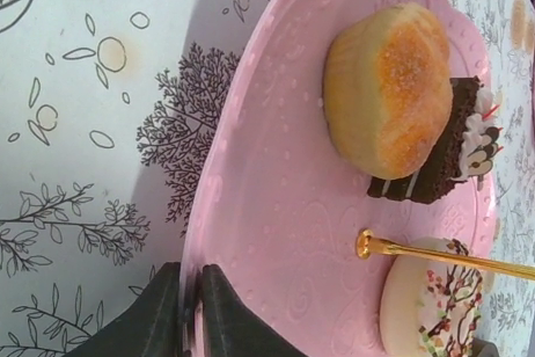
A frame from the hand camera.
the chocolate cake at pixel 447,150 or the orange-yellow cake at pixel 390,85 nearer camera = The orange-yellow cake
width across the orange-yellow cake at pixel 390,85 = 5.0 centimeters
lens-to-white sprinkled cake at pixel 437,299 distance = 22.9 centimeters
